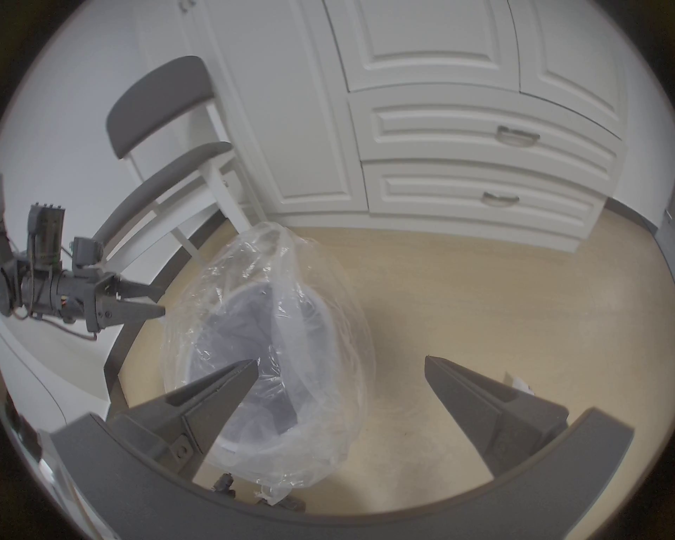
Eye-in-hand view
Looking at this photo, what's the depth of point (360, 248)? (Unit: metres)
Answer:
0.611 metres.
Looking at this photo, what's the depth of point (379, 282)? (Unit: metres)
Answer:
0.505 metres.
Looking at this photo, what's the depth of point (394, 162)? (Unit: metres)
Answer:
0.435 metres.
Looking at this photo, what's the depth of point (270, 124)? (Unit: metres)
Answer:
0.444 metres.
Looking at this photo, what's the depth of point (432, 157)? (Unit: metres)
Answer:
0.377 metres.
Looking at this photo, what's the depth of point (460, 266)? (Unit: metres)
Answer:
0.467 metres.
